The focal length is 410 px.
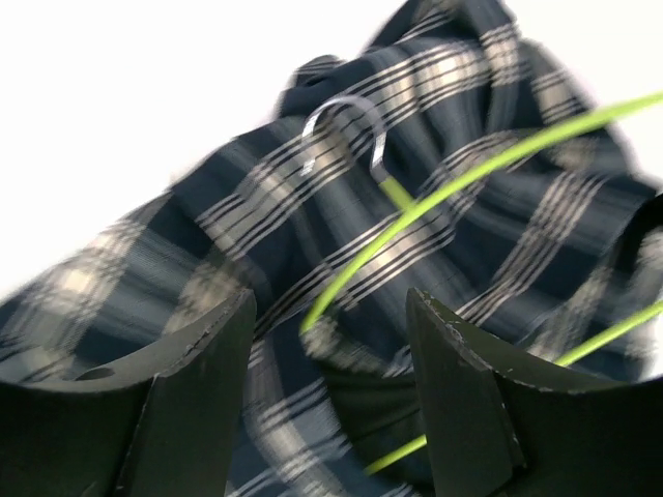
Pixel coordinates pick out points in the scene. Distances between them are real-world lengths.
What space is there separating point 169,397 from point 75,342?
204 millimetres

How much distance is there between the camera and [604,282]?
0.27 m

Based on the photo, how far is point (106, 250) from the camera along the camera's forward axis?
0.25m

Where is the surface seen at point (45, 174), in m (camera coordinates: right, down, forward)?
(-0.205, -0.051, 0.285)

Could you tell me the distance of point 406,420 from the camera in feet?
0.88

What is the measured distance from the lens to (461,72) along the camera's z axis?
281 mm

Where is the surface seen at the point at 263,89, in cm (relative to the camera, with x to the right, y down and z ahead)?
(-5.4, -12.5, 32.0)

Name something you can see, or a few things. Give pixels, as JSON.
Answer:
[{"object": "lime-green wire hanger", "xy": [441, 191]}]

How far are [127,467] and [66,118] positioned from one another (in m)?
0.31

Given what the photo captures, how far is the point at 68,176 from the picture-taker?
287mm

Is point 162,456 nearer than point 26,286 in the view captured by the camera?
Yes

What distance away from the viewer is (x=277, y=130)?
0.888 feet

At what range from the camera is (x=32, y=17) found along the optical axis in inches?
11.70

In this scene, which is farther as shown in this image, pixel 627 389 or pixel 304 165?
pixel 304 165

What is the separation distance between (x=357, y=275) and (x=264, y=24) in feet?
0.73

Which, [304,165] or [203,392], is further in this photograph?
[304,165]

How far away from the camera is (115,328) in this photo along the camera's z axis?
0.24 meters

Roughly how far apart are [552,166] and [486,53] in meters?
0.10
